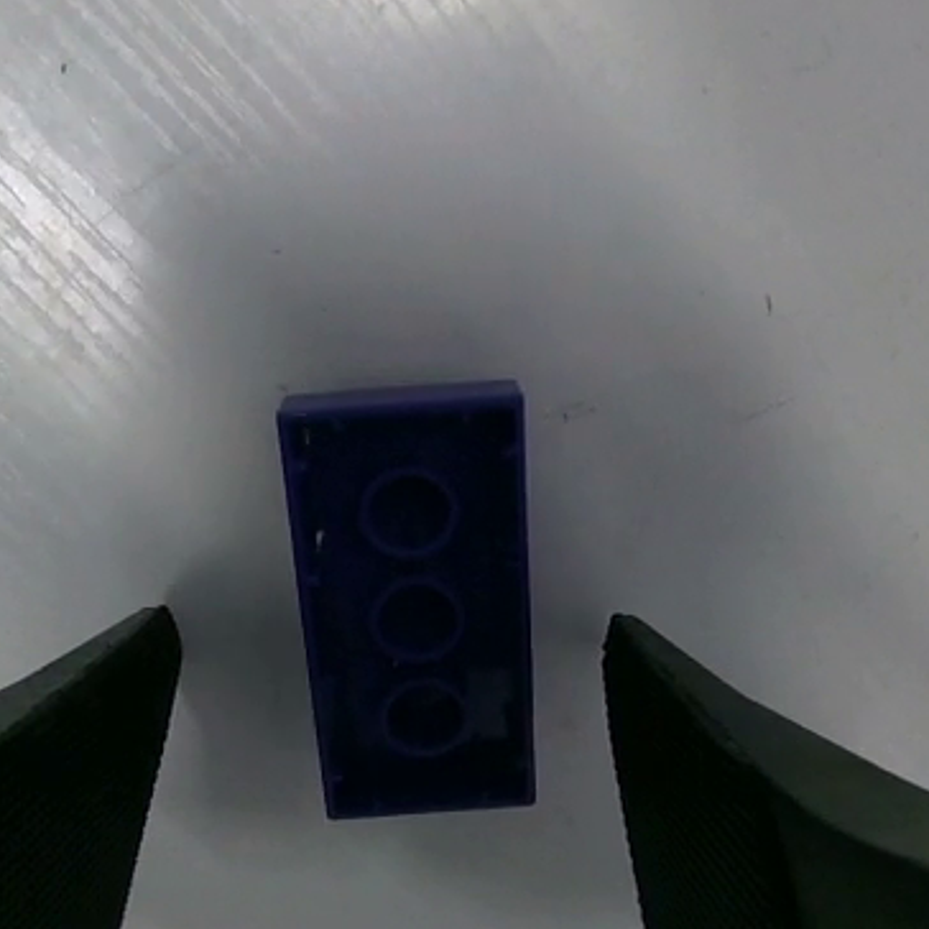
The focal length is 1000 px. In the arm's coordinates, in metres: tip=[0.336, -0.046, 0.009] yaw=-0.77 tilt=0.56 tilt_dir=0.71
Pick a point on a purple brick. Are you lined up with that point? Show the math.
Purple brick: at (407, 595)
Where the gripper would land: (385, 630)
Gap right in the picture ≈ 0.004 m
Gap up in the picture ≈ 0.011 m
Picture right, in the arm's axes = (cos(yaw), sin(yaw)) = (cos(-0.77), sin(-0.77)) = (0.718, -0.696)
Picture up, in the arm's axes = (-sin(yaw), cos(yaw)) = (0.696, 0.718)
Move = gap right × picture right + gap up × picture up = 0.004 × (0.718, -0.696) + 0.011 × (0.696, 0.718) = (0.011, 0.005) m
Goal = tip + move = (0.336, -0.046) + (0.011, 0.005) = (0.347, -0.041) m
Length of the move = √(0.011² + 0.005²) = 0.012 m
Lined up (within 0.02 m)? 0.012 < 0.02, so yes
